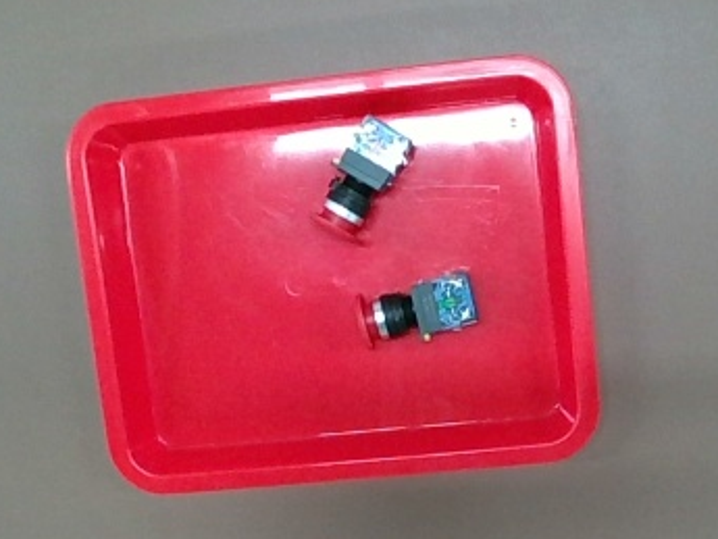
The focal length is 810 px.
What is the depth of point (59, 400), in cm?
57.0
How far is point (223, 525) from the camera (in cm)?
57.5
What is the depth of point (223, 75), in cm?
54.0
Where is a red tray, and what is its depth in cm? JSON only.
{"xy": [240, 375], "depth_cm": 56.1}
